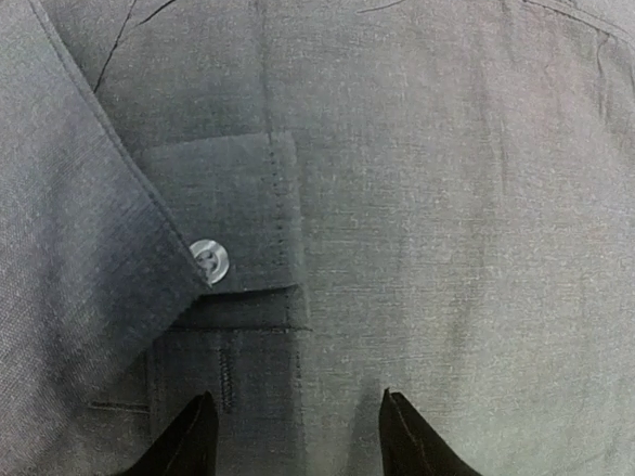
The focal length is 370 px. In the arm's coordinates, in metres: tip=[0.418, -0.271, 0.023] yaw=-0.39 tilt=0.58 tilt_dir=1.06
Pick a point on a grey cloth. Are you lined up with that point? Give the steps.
Grey cloth: pixel (451, 95)
Where the gripper would land: (296, 404)
Error right in the picture ≈ 0.058 m
Error up in the picture ≈ 0.102 m
Picture right, in the arm's axes = (cos(yaw), sin(yaw)) = (cos(-0.39), sin(-0.39)) = (0.925, -0.380)
Picture up, in the arm's axes = (-sin(yaw), cos(yaw)) = (0.380, 0.925)
Move = error right × picture right + error up × picture up = 0.058 × (0.925, -0.380) + 0.102 × (0.380, 0.925) = (0.092, 0.072) m
Target = tip + move = (0.418, -0.271) + (0.092, 0.072) = (0.510, -0.199) m
Distance to move = √(0.092² + 0.072²) = 0.117 m
Lined up (within 0.02 m)? 0.117 ≥ 0.02, so no
